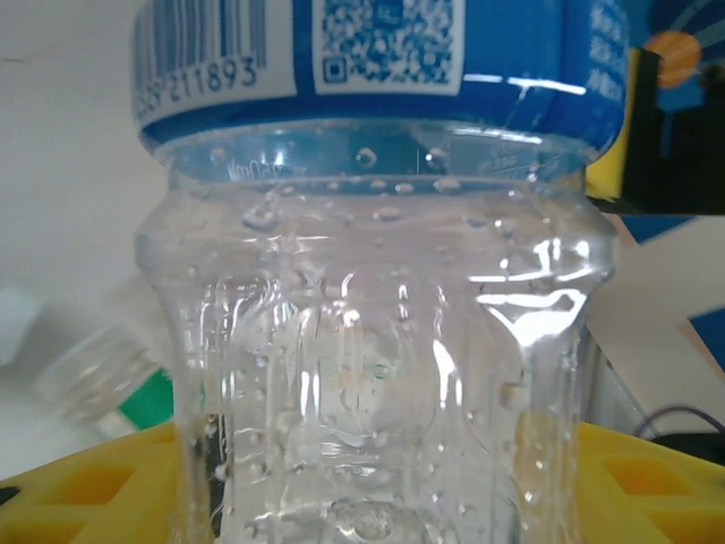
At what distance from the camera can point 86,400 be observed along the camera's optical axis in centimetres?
17.2

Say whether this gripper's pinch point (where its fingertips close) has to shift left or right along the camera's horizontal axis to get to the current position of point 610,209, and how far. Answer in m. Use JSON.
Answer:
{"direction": "right", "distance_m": 0.102}

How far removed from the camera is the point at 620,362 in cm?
68.1

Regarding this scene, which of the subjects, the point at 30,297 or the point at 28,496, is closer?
the point at 28,496

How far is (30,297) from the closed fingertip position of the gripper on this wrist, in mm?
200

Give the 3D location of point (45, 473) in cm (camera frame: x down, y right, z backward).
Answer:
(3.1, -4.9, -6.8)

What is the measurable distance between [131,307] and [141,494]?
0.202m

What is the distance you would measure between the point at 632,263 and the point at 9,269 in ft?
2.239

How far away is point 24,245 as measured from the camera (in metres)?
0.219

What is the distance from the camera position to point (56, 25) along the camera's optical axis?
288 mm

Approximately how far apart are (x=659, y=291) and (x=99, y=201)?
26.62 inches

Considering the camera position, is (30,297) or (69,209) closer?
(30,297)

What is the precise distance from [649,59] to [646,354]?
611 mm

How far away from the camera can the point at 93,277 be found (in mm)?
235

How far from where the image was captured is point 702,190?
16.6 centimetres

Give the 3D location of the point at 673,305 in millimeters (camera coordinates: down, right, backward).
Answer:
(48, 433, -615)

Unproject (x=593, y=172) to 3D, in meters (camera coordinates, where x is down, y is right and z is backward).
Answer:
(-0.038, 0.088, -0.170)

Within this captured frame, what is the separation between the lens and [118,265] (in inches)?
9.69

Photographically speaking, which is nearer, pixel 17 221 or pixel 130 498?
pixel 130 498

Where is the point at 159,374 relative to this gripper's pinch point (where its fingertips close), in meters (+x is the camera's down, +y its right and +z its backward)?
(0.010, -0.089, -0.097)

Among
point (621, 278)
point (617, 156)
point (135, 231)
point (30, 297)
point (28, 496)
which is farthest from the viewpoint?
point (621, 278)

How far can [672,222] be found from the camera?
576 mm

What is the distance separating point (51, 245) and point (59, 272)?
0.016 m

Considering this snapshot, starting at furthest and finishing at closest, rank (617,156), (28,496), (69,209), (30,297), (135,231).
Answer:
1. (135,231)
2. (69,209)
3. (30,297)
4. (617,156)
5. (28,496)

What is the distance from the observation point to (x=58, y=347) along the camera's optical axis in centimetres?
21.0

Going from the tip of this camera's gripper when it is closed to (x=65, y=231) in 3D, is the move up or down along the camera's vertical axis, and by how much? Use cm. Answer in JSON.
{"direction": "up", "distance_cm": 5.6}
